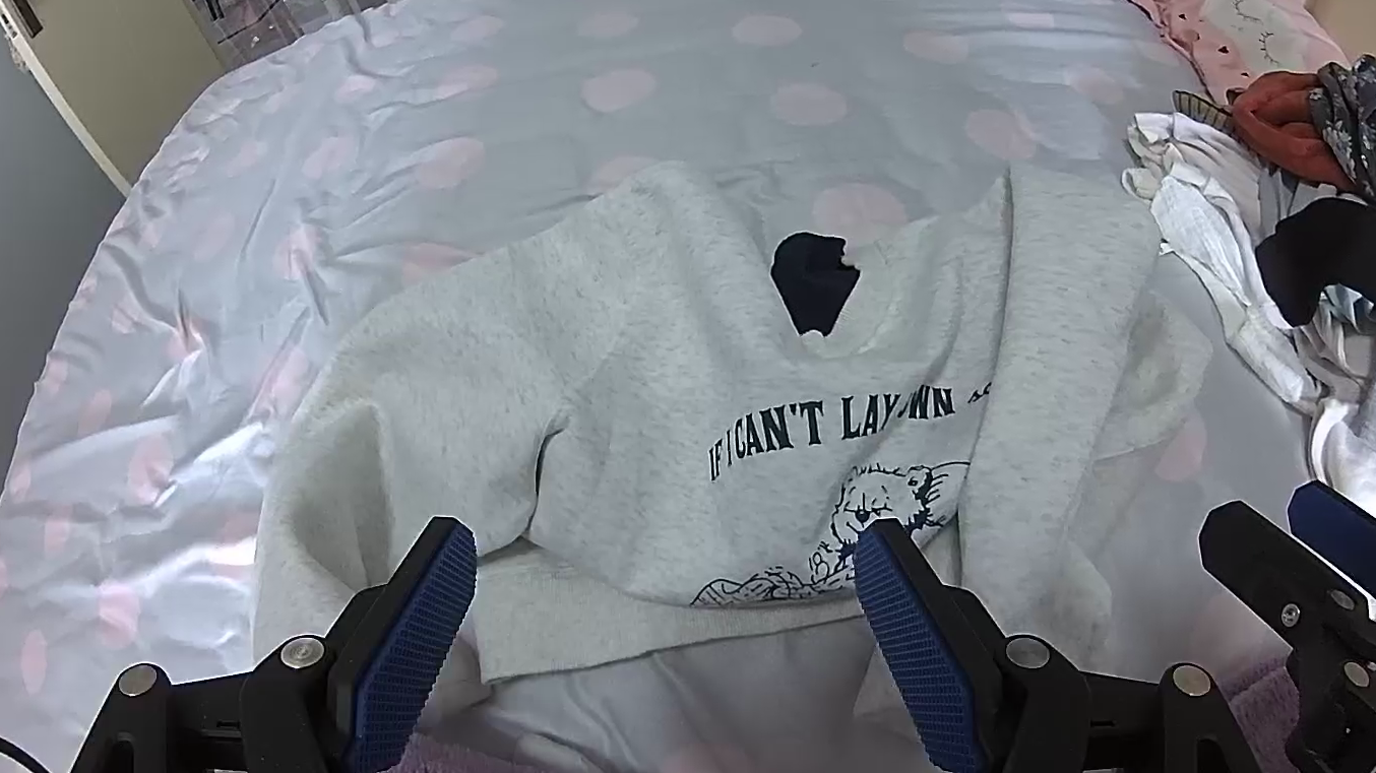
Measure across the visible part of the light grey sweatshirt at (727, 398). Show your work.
True size ~ 23.5 cm
Opposite edges: (719, 196), (737, 633)
Size in pixels = sqrt((737 - 719)**2 + (633 - 196)**2) = 437 px
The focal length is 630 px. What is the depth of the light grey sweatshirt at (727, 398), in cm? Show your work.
Depth = focal length * true size / size in pixels = 630 * 23.5 / 437 = 33.9 cm
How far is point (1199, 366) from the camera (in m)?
0.275
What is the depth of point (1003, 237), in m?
0.328
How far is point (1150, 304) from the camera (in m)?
0.314
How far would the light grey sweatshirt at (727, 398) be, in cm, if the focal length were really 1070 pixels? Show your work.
Depth = focal length * true size / size in pixels = 1070 * 23.5 / 437 = 57.5 cm
